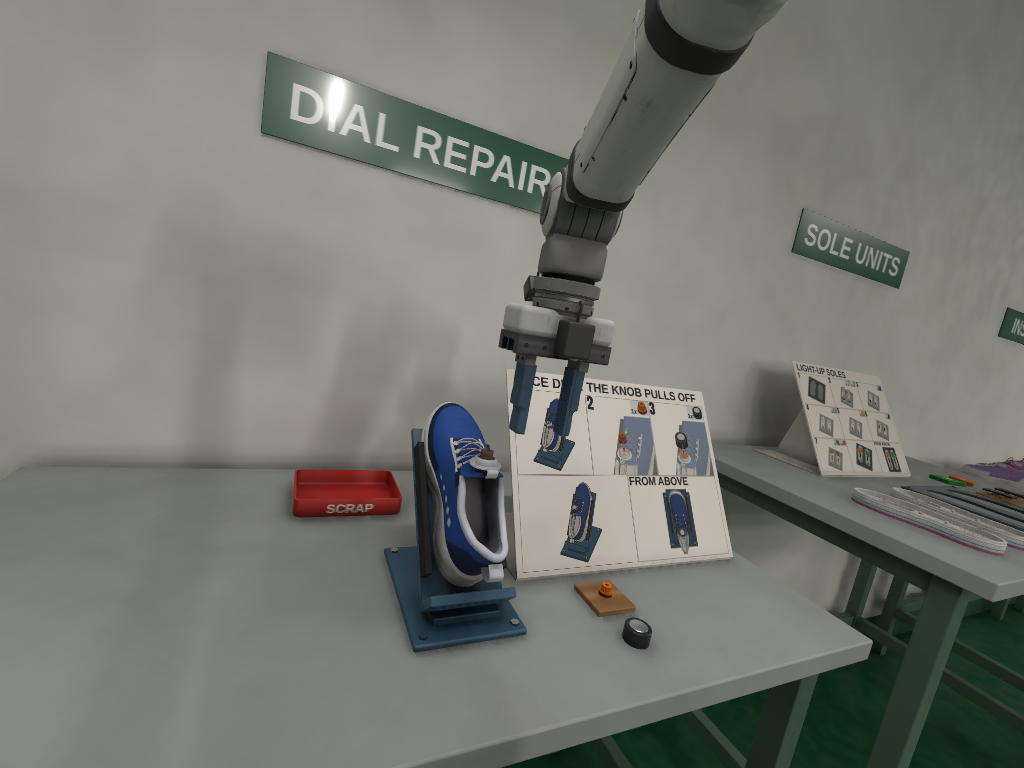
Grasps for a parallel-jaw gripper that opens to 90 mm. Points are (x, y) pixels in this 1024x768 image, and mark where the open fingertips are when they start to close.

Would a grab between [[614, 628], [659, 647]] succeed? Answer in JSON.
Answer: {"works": true}

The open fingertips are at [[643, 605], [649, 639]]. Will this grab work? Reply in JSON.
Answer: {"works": false, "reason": "finger_hits_object"}

